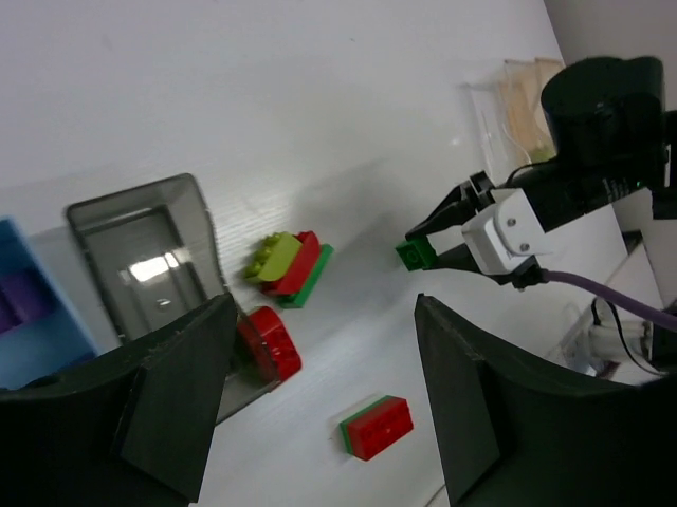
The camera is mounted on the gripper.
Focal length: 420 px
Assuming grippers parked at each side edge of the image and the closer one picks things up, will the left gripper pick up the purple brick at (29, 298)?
yes
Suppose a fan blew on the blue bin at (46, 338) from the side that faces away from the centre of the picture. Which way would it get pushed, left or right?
right
